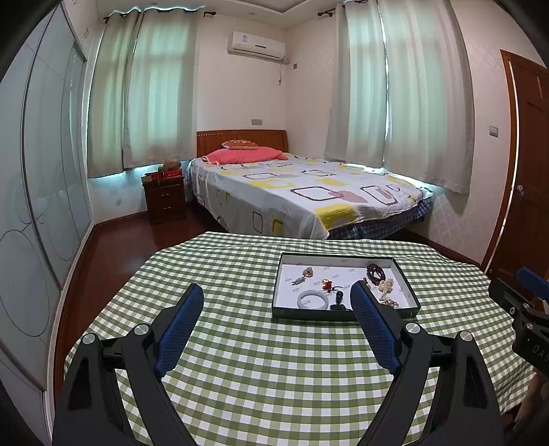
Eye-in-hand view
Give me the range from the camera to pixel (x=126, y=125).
1.62 m.
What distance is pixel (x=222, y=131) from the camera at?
2.41 m.
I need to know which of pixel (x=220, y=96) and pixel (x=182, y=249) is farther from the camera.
Pixel (x=220, y=96).
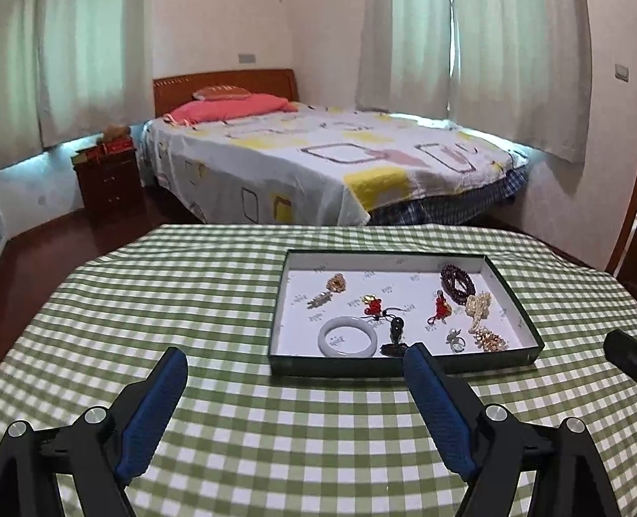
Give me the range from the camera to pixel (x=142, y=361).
0.31 m.
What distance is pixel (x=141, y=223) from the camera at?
1.79 m.
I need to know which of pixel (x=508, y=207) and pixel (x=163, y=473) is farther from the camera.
Pixel (x=508, y=207).
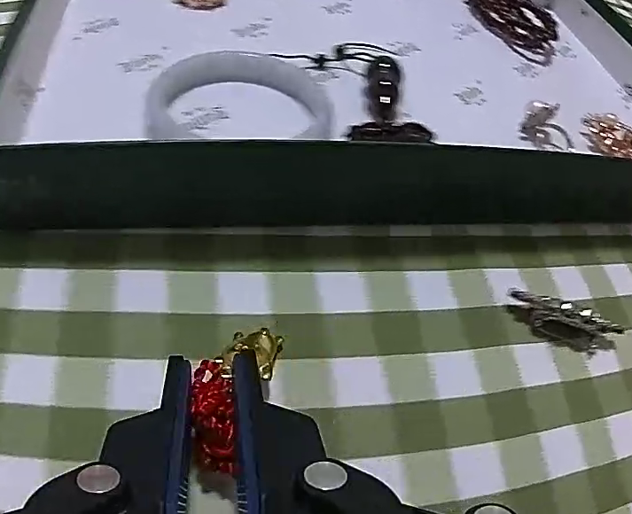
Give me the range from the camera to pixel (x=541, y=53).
0.29 m.
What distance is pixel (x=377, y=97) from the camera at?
0.21 m.
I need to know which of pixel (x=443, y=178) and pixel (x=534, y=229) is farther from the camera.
Pixel (x=534, y=229).
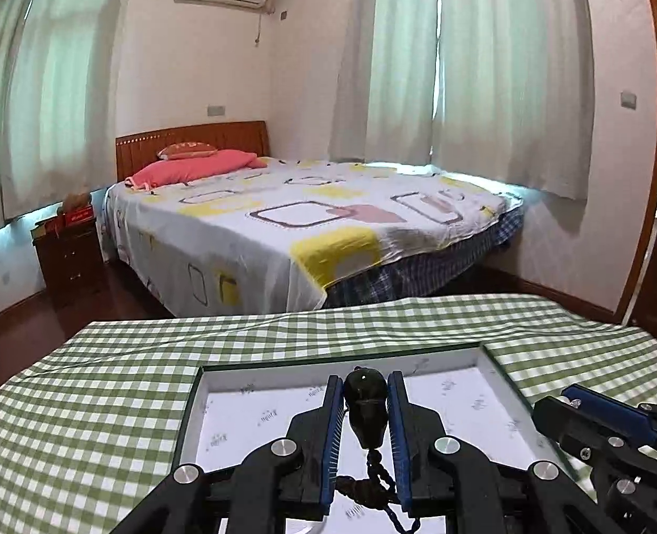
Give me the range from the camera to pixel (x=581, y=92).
1.00 m.
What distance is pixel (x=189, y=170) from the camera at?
1.85 m.
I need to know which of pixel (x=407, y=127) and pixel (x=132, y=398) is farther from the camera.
Pixel (x=407, y=127).
